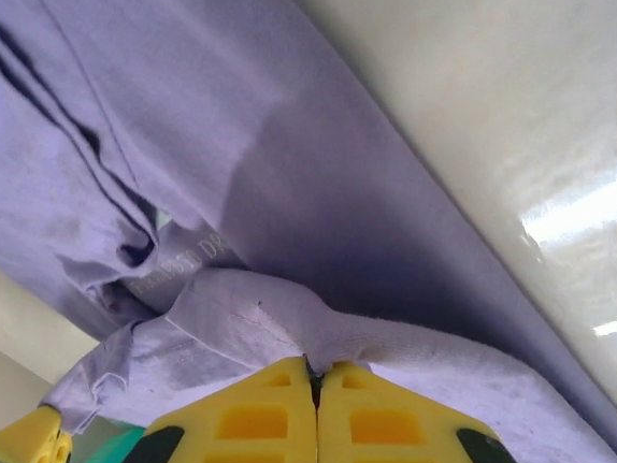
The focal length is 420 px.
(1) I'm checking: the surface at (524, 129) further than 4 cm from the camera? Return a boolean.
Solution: True
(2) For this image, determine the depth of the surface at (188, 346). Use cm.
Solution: 20.7 cm.
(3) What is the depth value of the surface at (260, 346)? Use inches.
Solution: 5.8 in.
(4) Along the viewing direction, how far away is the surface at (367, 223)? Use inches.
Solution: 5.0 in.
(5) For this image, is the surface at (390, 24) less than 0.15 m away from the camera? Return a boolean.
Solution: True
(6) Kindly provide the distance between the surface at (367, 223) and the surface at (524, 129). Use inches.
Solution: 2.0 in.
